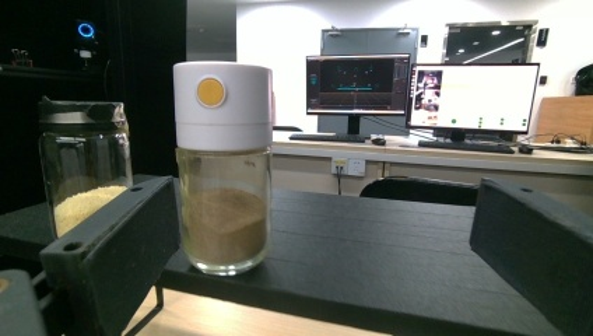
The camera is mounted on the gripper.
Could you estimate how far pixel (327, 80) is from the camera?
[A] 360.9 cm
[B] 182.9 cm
B
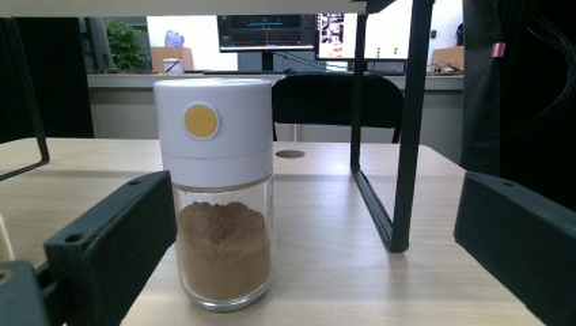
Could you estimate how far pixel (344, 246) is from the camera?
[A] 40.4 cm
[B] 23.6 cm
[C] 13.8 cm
B
